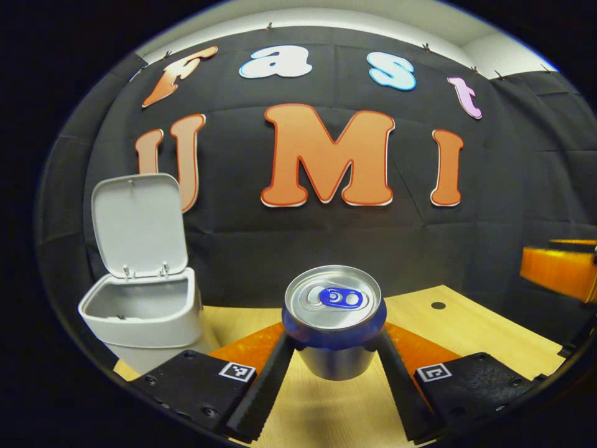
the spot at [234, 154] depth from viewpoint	578 millimeters.
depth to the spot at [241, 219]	628 millimeters.
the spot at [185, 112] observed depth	554 millimeters.
